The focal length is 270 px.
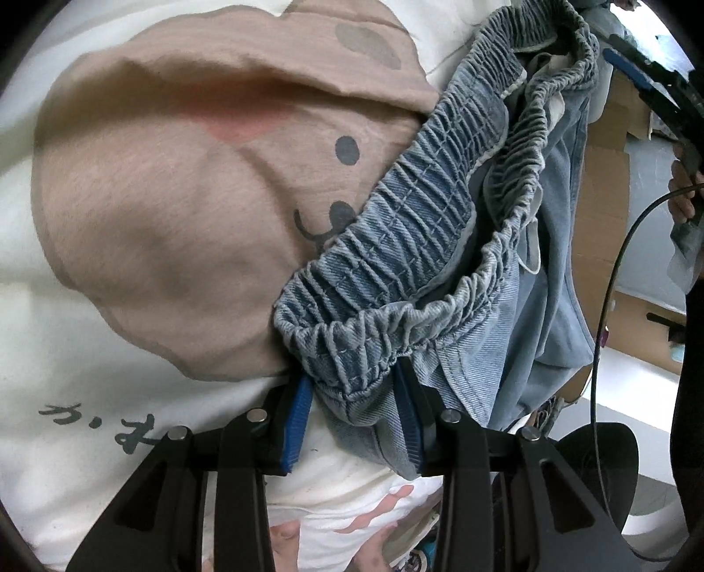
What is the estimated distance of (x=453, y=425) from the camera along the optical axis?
0.071m

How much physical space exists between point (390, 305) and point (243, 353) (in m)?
0.056

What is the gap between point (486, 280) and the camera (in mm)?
114

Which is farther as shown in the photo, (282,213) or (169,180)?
(282,213)

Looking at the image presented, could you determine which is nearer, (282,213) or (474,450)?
(474,450)

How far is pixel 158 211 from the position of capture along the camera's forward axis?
66 mm

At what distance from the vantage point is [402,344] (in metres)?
0.104

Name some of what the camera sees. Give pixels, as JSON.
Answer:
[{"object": "cream bed sheet", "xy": [66, 330]}]

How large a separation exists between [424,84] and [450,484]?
0.160 metres

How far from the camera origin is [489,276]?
0.375 ft

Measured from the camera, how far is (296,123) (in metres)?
0.084

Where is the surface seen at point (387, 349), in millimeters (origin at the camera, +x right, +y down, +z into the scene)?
(13, 20, 100)

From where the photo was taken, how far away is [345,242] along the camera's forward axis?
9.8 cm

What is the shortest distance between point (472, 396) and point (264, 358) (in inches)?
4.18

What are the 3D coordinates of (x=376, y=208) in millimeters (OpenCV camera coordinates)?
(9, -34, 100)

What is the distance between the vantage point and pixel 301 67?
0.221 feet

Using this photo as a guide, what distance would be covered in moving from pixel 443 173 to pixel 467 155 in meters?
0.029
